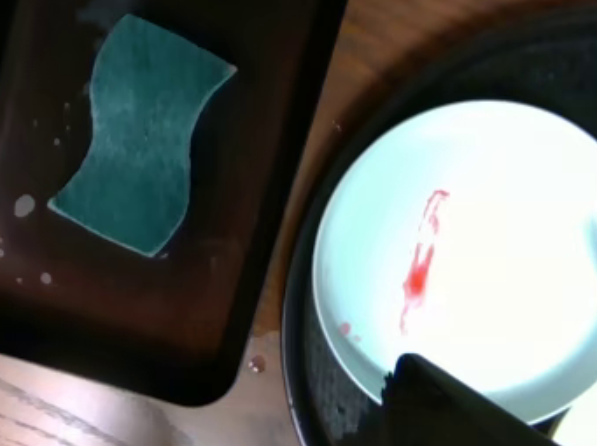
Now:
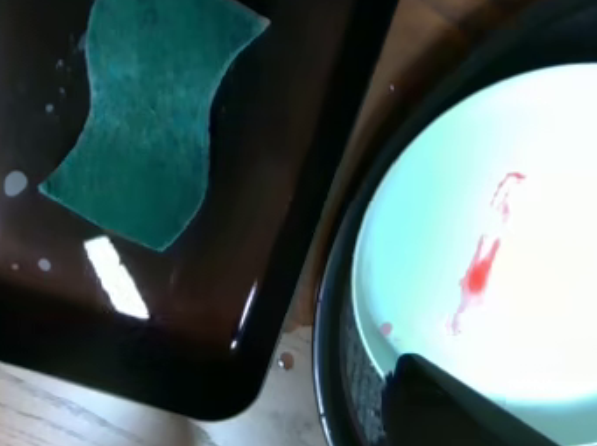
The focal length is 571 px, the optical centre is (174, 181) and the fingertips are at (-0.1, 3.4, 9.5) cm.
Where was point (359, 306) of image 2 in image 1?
[322, 309]
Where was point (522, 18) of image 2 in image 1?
[431, 68]
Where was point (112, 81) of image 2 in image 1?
[112, 114]
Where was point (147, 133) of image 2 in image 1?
[141, 156]
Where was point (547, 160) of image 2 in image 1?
[467, 179]
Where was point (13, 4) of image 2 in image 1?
[30, 58]
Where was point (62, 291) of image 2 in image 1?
[60, 300]
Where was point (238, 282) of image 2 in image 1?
[215, 288]
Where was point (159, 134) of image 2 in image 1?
[150, 157]
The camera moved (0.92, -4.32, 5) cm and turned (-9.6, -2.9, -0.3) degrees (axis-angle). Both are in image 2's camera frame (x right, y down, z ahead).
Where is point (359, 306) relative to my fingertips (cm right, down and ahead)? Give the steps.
Same point in image 1: (322, 309)
Lens distortion: small
With the camera's turn undone = (322, 309) rotated by (9.6, 2.9, 0.3) degrees = (349, 213)
Shift in y = 213 - 306 = -93 px
Pixels from centre = 213 - 181 = 32 px
Depth = (focal length * move down - pixels from centre * move ahead) / shift = (571 * (-4.32) - 32 * 5) / (-93) = (-2466.72 - 160) / (-93) = -2626.72 / (-93) = 28.2 cm
Right of the camera = (x - centre x) * depth / focal length = (359 - 174) * 28.2 / 571 = 9.1 cm
Down from the camera = (y - centre y) * depth / focal length = (306 - 181) * 28.2 / 571 = 6.2 cm
Offset = (right, down, depth) - fingertips = (9.1, 6.2, 28.2) - (-0.1, 3.4, 9.5) = (9.2, 2.8, 18.7) cm
Is that point where the fingertips would close? no
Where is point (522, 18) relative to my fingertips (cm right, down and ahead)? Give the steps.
Same point in image 1: (431, 68)
Lens distortion: small
With the camera's turn undone = (431, 68) rotated by (9.6, 2.9, 0.3) degrees = (482, -39)
Shift in y = -39 - 18 = -57 px
Pixels from centre = -39 - 181 = -220 px
Depth = (focal length * move down - pixels from centre * move ahead) / shift = (571 * (-4.32) - (-220) * 5) / (-57) = (-2466.72 - (-1100)) / (-57) = -1366.72 / (-57) = 24.0 cm
Right of the camera ≈ 14.8 cm
Down from the camera ≈ -7.0 cm
Offset = (right, down, depth) - fingertips = (14.8, -7.0, 24.0) - (-0.1, 3.4, 9.5) = (14.9, -10.4, 14.5) cm
Is that point where the fingertips would close? no
